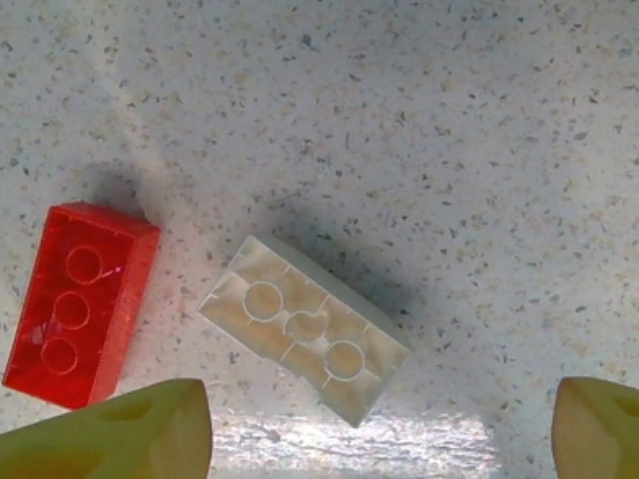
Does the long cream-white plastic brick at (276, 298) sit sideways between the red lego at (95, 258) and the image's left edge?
no
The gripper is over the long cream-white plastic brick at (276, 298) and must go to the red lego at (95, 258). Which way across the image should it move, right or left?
left
